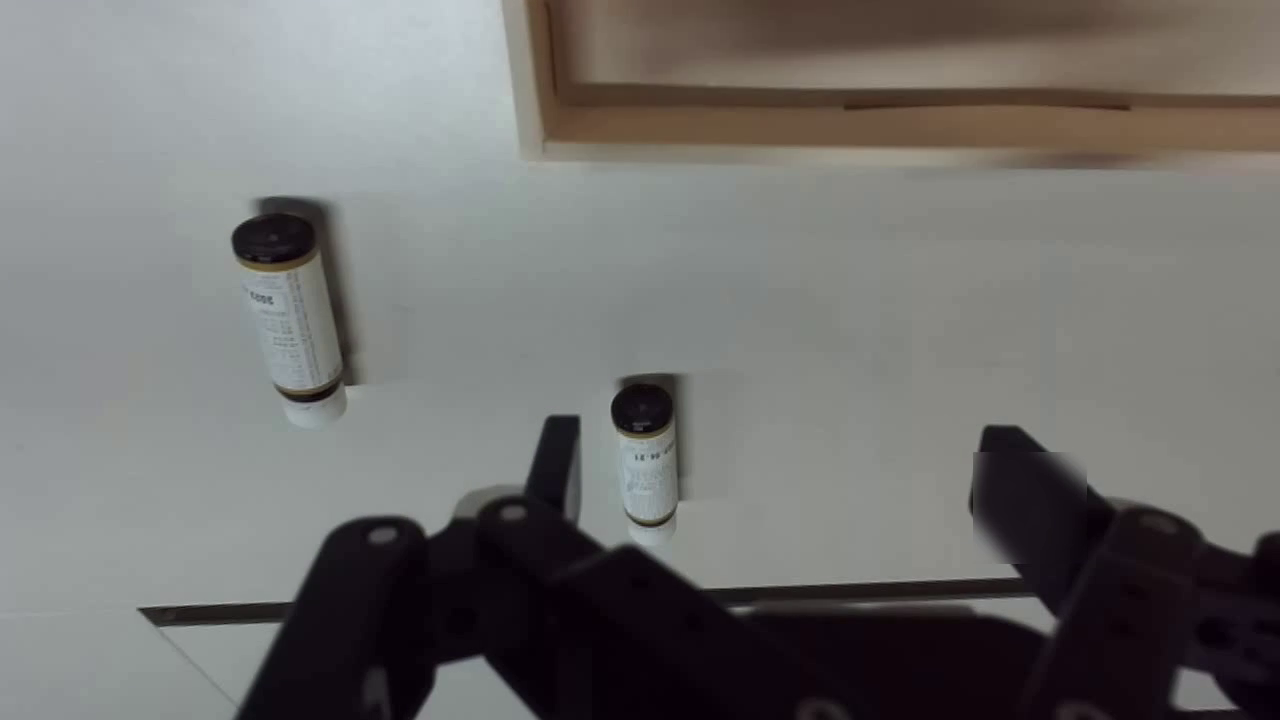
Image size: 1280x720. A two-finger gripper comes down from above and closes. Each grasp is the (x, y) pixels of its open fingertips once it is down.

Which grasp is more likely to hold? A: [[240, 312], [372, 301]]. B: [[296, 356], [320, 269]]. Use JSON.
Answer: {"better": "A", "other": "too_narrow"}

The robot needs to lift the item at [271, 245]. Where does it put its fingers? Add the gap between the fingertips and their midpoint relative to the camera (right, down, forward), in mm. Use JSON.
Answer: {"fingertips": [[243, 310], [371, 319]], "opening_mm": 43, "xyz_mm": [-117, -17, 255]}

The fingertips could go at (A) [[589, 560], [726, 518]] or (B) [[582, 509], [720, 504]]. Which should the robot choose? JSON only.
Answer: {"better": "B", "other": "slips"}

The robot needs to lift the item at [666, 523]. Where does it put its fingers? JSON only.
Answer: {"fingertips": [[596, 474], [701, 472]]}

